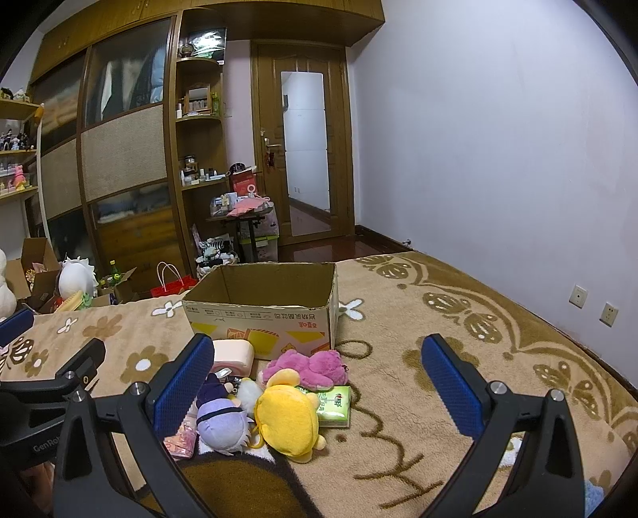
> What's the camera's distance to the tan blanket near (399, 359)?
roughly 351 mm
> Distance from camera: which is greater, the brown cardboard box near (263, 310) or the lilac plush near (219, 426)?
the brown cardboard box
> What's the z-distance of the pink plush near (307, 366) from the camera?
roughly 306 mm
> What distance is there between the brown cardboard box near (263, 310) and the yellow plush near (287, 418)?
roughly 154 mm
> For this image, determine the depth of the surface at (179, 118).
roughly 1098 mm
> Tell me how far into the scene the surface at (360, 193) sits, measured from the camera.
roughly 2323 mm
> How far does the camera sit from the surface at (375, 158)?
roughly 1963 mm
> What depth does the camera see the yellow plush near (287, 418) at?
roughly 215 mm
